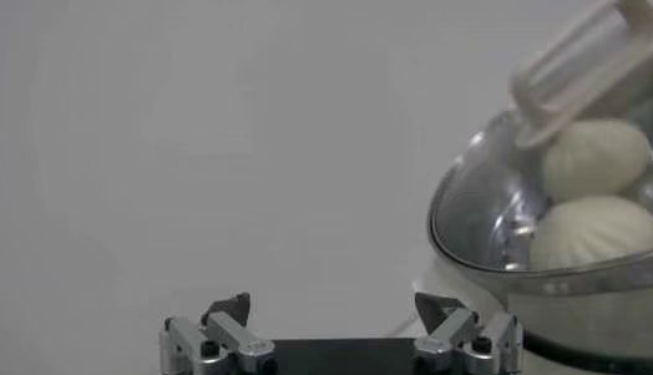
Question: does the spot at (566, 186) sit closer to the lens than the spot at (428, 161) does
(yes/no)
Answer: Yes.

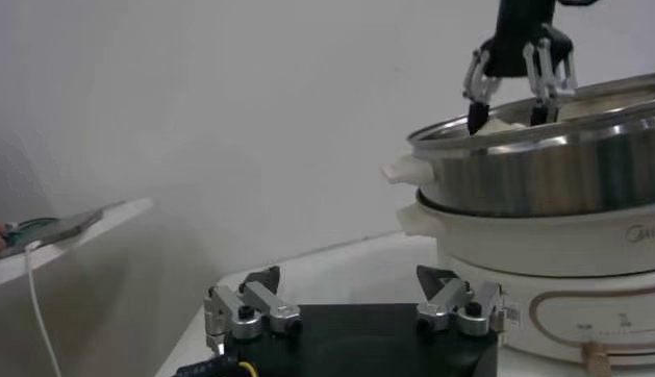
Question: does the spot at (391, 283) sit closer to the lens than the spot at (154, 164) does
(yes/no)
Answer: Yes.

